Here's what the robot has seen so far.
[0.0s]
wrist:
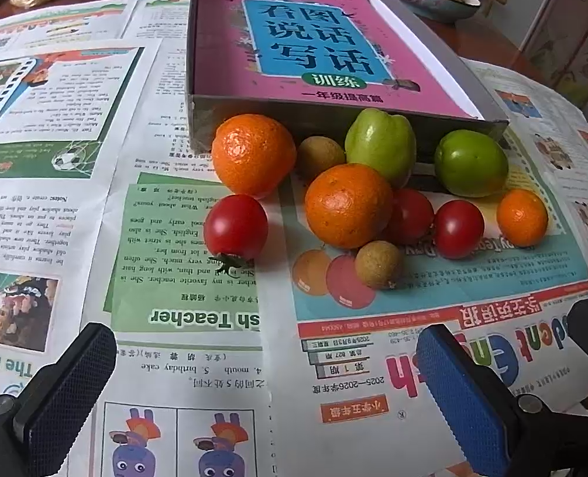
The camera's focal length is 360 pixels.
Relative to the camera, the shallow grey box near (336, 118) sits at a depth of 7.6 inches.
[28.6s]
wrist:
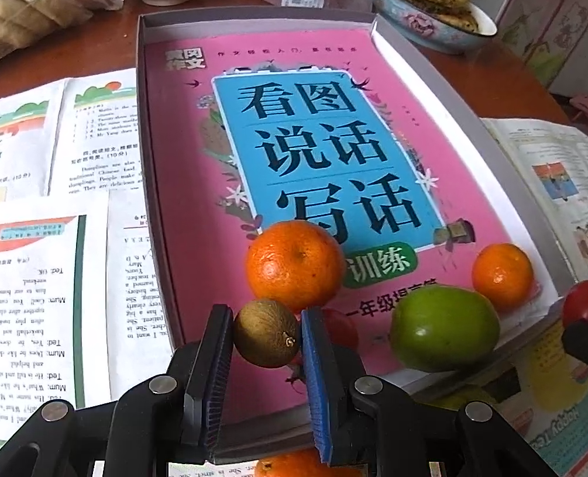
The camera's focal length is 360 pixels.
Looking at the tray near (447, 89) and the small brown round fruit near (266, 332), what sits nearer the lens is the small brown round fruit.
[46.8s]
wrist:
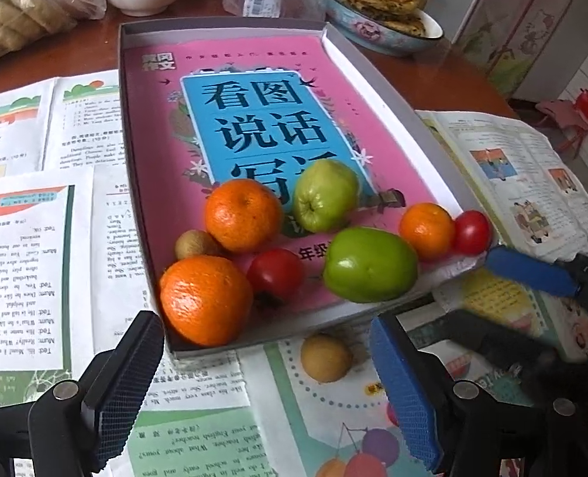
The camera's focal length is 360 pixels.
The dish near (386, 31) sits 14.8 inches from the camera.
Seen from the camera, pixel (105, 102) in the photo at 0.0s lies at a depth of 8.4 inches.
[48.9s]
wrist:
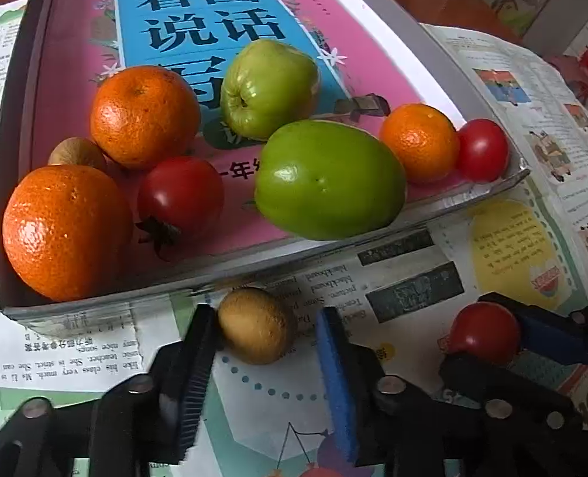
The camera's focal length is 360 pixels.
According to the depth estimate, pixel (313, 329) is 5.3 inches from the camera.
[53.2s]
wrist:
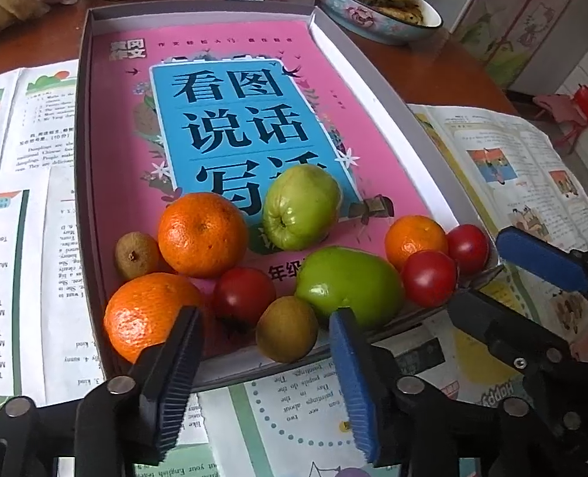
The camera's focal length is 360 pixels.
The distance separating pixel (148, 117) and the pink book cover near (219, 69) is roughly 3.2 inches.
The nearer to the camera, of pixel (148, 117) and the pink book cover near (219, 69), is pixel (148, 117).
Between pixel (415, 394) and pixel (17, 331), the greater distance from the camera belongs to pixel (17, 331).
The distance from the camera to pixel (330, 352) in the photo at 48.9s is 4.0 inches.
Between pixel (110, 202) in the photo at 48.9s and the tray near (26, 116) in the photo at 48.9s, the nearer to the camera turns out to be pixel (110, 202) in the photo at 48.9s.
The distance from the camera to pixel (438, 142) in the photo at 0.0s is 9.0 inches.
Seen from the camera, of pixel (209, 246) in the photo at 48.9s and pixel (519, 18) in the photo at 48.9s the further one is pixel (519, 18) in the photo at 48.9s.
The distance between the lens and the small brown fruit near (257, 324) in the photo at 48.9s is 4.3 inches.
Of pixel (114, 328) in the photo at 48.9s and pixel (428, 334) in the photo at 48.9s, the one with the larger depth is pixel (428, 334) in the photo at 48.9s.
